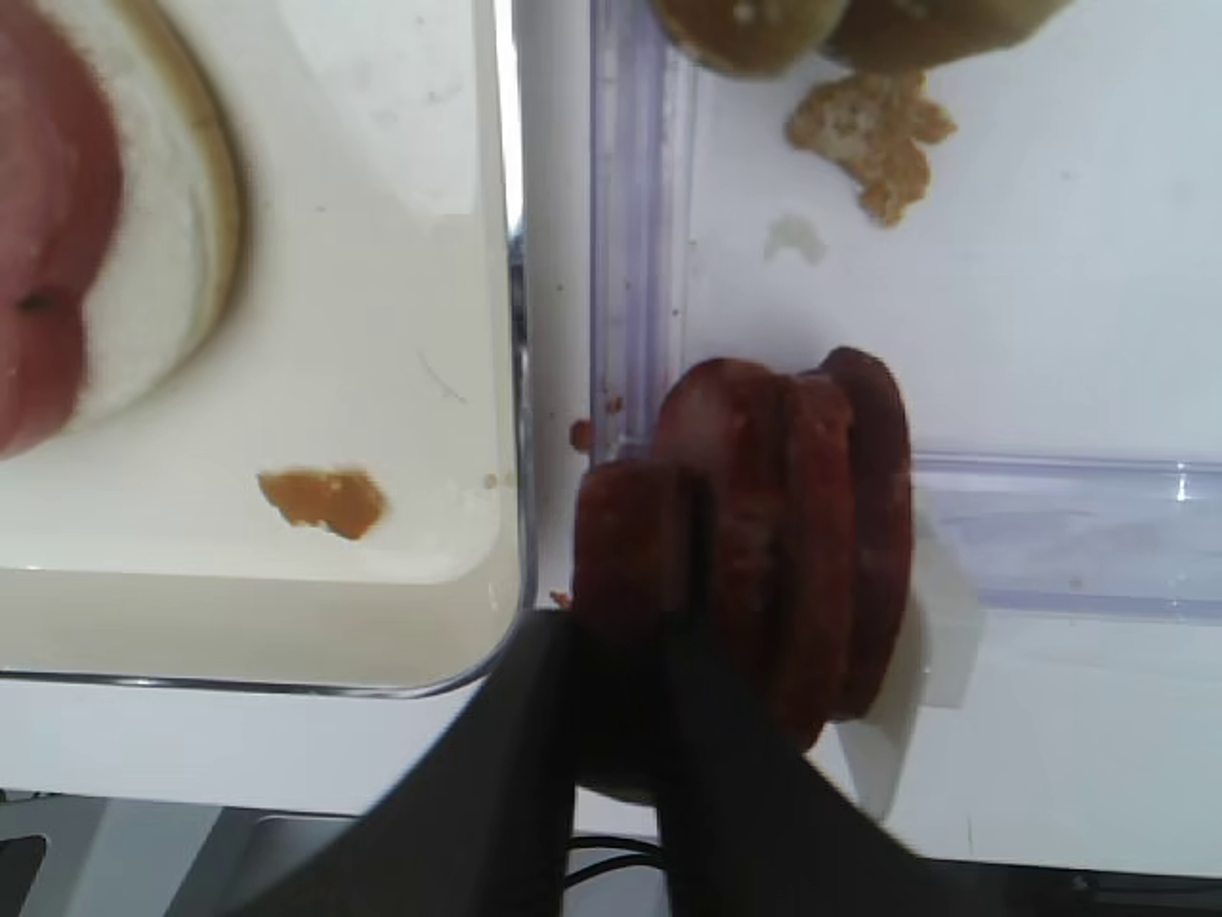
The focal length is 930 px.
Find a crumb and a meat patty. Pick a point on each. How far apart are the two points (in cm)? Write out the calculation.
Crumb: at (863, 123), depth ≈ 15.8 cm
Meat patty: at (62, 167), depth ≈ 14.5 cm
Offset in the image plane ≈ 12.8 cm
Depth offset = 15.8 - 14.5 = 1.3 cm
Distance = √(offset in the image plane² + depth offset²) = √(12.8² + 1.3²) = 12.9 cm
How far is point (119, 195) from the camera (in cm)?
15.4
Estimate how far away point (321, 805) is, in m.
0.233
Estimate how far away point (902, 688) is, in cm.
13.9
